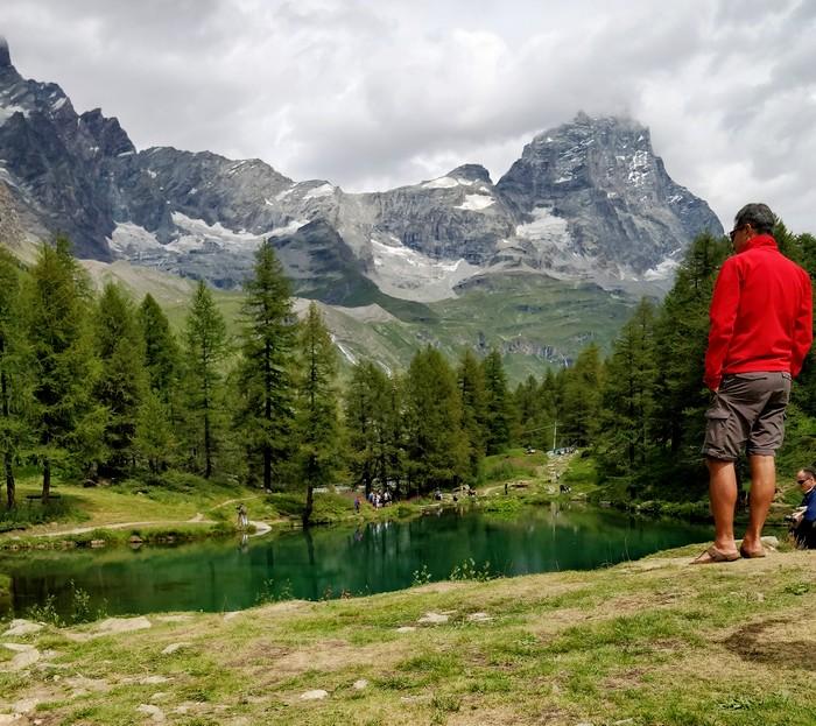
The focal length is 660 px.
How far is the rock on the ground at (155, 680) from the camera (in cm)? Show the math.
Endpoints: (140, 680), (168, 680)
True span ≈ 35.2 cm
Apparent span = 168 − 140 = 28 px
Distance from the camera = focal length × true span ÷ apparent span = 660 × 35.2 ÷ 28 = 829.7 cm
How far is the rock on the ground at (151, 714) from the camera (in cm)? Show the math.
Endpoints: (140, 704), (164, 721)
True span ≈ 30.8 cm
Apparent span = √((164 − 140)² + (721 − 704)²) = 29 px
Distance from the camera = focal length × true span ÷ apparent span = 660 × 30.8 ÷ 29 = 701.0 cm
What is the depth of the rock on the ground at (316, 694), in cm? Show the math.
Endpoints: (300, 696), (328, 693)
True span ≈ 29.4 cm
Apparent span = √((328 − 300)² + (696 − 693)²) = 28 px
Distance from the camera = focal length × true span ÷ apparent span = 660 × 29.4 ÷ 28 = 693.0 cm
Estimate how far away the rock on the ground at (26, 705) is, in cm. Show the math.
Endpoints: (13, 709), (39, 701)
True span ≈ 30.6 cm
Apparent span = √((39 − 13)² + (709 − 701)²) = 27 px
Distance from the camera = focal length × true span ÷ apparent span = 660 × 30.6 ÷ 27 = 748.0 cm
